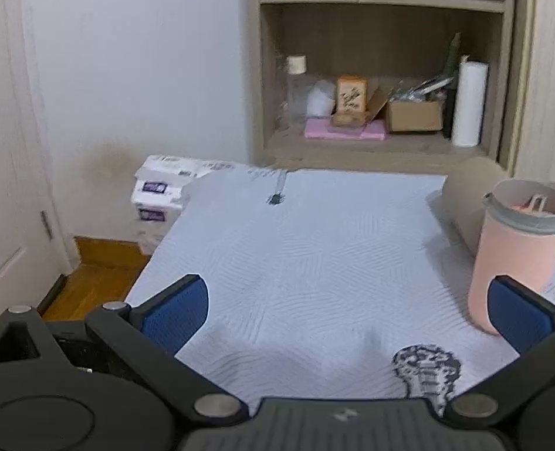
beige cup pixel: 467,196
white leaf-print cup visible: No
greater camera distance (the surface at 328,34, the pink cup seen at 517,252): surface at 328,34
